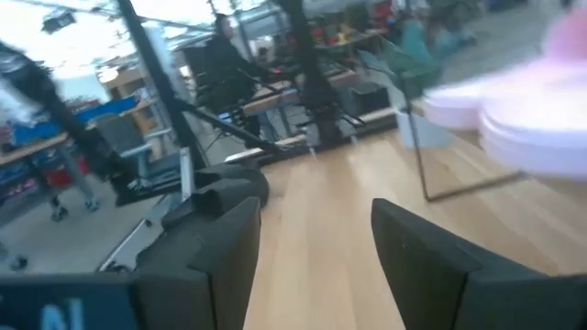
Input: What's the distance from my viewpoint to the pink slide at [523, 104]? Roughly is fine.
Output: 196 millimetres
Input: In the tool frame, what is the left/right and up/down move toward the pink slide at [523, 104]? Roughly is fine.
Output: right by 145 millimetres, then up by 24 millimetres
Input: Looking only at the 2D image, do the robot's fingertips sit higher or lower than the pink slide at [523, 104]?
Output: lower
